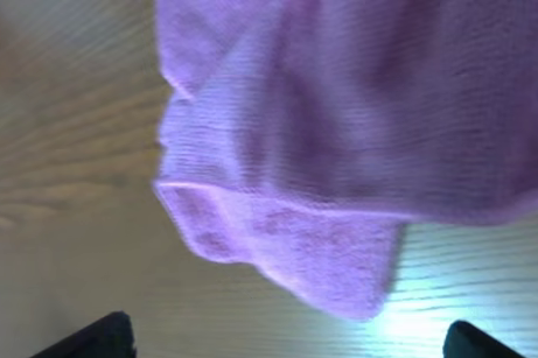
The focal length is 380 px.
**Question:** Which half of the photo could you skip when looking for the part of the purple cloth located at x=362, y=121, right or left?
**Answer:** left

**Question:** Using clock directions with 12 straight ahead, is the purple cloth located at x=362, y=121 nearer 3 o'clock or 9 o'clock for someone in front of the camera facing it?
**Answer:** 9 o'clock

